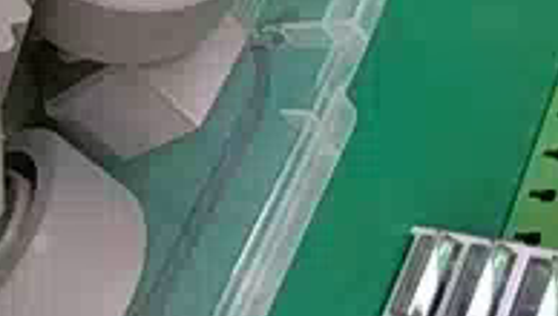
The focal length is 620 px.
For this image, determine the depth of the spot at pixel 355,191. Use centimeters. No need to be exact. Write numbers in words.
fifty centimetres
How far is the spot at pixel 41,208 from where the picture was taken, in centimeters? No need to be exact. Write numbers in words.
twenty-one centimetres
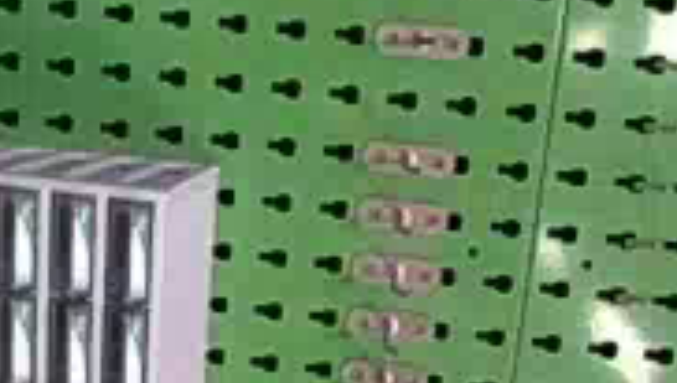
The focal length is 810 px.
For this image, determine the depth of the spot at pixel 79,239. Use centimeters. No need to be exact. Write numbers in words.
fifty-six centimetres
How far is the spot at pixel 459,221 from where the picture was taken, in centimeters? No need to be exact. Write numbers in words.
seventy-two centimetres
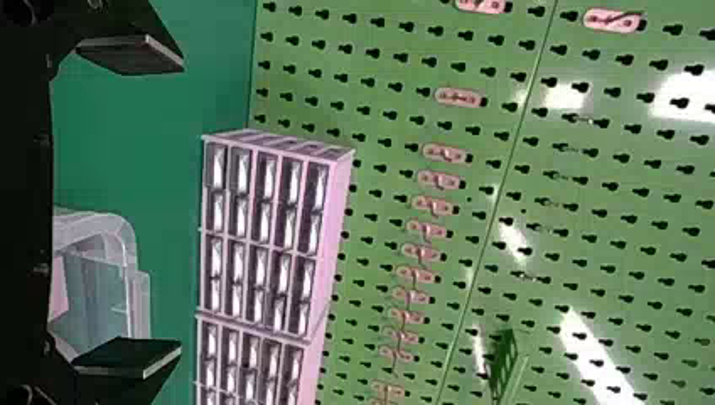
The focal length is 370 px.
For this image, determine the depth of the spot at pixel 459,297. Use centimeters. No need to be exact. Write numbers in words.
seventy-three centimetres
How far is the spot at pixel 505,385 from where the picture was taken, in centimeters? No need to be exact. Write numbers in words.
sixty-nine centimetres
